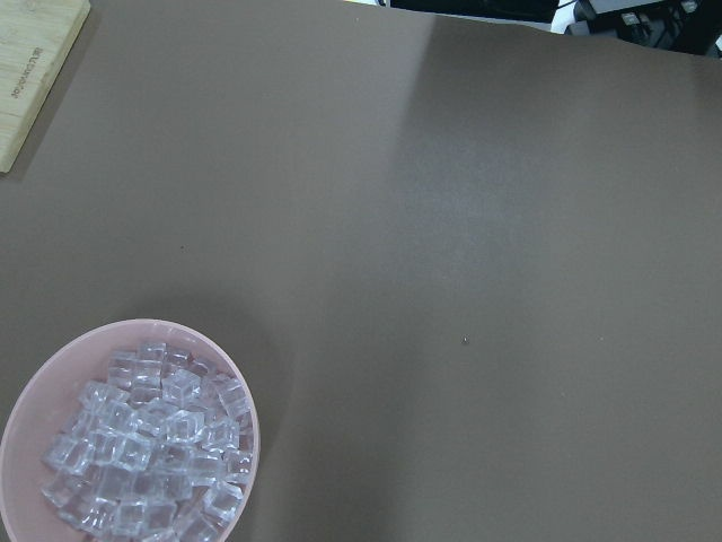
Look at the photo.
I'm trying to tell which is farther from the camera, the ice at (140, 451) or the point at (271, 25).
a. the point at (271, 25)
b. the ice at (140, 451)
a
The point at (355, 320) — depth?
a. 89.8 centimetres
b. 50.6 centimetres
b
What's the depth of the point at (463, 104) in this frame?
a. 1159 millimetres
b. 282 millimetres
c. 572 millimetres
c
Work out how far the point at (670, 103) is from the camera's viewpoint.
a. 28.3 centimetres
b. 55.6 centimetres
b
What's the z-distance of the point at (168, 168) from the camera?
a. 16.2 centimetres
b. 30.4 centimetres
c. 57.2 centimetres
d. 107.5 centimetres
c
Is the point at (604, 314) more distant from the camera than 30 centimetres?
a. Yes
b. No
a
